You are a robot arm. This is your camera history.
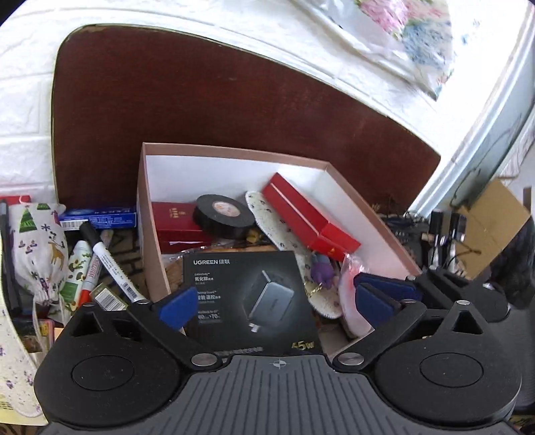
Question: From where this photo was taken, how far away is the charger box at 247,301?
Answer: 0.185 meters

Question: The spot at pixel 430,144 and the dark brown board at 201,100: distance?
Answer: 0.658 meters

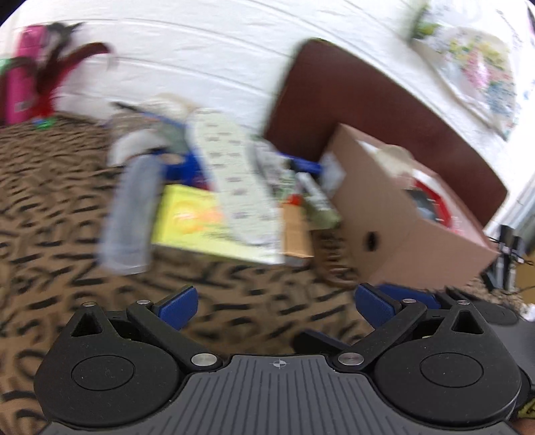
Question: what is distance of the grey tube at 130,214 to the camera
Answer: 0.204 meters

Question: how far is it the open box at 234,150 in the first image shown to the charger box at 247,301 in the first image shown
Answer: 0.207 meters

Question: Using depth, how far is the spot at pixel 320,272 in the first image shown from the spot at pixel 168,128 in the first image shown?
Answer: 0.254 meters

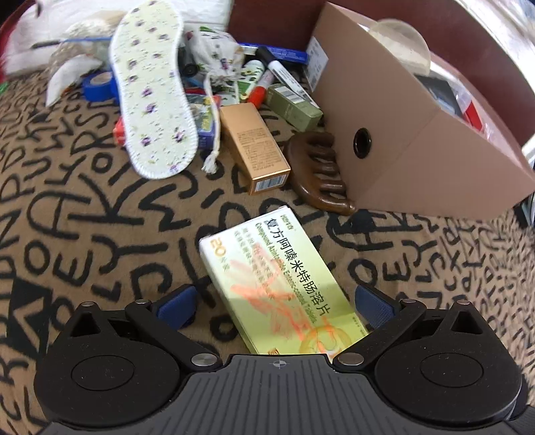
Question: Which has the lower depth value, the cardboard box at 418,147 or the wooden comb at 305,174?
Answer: the cardboard box

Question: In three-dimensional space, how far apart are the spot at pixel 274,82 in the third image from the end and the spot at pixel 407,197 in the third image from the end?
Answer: 0.570 meters

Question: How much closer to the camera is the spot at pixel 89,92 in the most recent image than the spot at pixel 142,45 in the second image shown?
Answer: 0.111 meters

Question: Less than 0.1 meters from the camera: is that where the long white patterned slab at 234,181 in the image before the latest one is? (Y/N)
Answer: N

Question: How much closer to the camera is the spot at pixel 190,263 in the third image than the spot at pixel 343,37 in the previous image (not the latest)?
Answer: 0.180 meters

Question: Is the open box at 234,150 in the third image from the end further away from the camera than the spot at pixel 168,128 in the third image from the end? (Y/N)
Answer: Y

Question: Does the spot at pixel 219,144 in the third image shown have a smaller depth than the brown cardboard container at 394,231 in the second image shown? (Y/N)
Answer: Y

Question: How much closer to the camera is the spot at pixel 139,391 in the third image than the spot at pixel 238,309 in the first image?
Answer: 0.137 meters

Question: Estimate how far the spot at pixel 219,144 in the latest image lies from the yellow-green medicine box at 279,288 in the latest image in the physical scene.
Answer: 0.135 meters

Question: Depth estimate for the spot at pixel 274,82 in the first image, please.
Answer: 0.280 meters

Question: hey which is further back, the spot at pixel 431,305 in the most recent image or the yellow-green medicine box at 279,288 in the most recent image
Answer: the spot at pixel 431,305 in the most recent image

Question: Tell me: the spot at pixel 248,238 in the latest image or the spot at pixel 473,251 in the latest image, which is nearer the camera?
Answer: the spot at pixel 248,238 in the latest image

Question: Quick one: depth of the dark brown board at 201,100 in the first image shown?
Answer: 0.258 meters

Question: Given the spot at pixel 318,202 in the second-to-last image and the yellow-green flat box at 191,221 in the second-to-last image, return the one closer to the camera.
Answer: the yellow-green flat box at 191,221 in the second-to-last image

